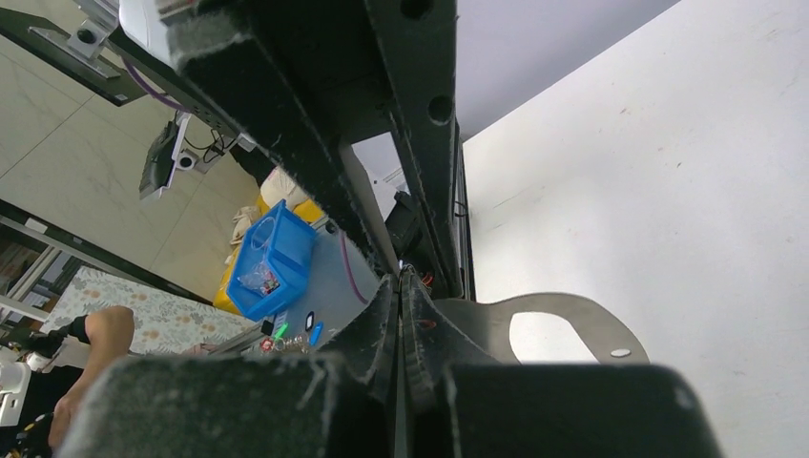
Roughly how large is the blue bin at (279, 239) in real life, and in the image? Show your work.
True span ≈ 24.4 cm
Edge pixels: (234, 303), (310, 227)
Span in the image = √((310 - 234)² + (303 - 227)²) = 107 px
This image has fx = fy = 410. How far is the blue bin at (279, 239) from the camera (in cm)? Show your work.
Distance from the camera = focal length × true span / span in the image = 410 × 24.4 / 107 = 93.5 cm
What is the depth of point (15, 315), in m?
2.157
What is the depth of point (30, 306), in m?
2.197
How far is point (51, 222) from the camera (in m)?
2.239
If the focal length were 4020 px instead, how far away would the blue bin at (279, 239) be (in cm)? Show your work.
Distance from the camera = focal length × true span / span in the image = 4020 × 24.4 / 107 = 916.7 cm
